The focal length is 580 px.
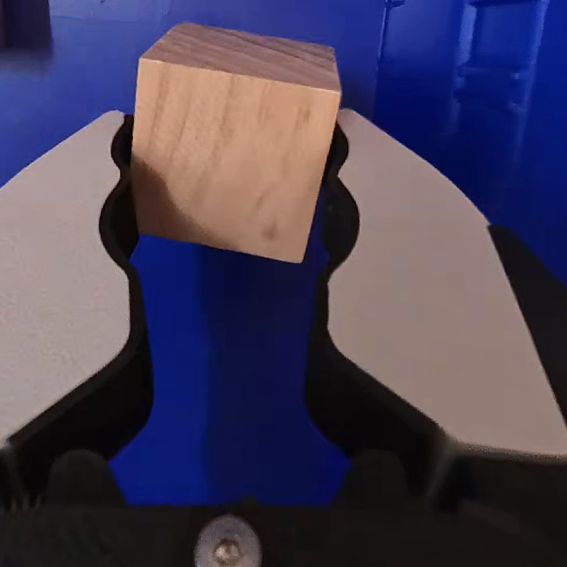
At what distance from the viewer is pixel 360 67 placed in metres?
0.181

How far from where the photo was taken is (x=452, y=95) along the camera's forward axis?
0.466 ft

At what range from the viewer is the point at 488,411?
73 millimetres

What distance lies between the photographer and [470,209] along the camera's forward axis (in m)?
0.099

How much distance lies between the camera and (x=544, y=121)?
0.374 feet

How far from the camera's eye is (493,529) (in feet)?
0.211

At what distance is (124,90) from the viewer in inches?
6.84

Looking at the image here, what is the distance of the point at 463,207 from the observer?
99 mm
